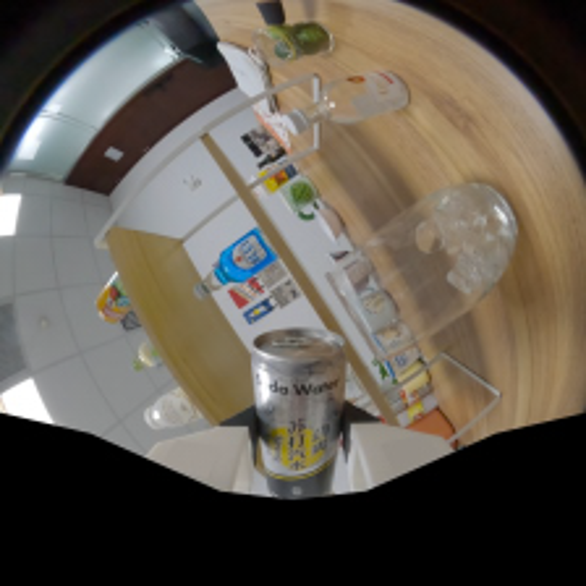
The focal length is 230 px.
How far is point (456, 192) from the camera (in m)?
0.096
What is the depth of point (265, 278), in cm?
205.7
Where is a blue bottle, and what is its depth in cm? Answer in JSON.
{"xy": [249, 255], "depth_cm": 20.8}
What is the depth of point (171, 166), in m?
2.040
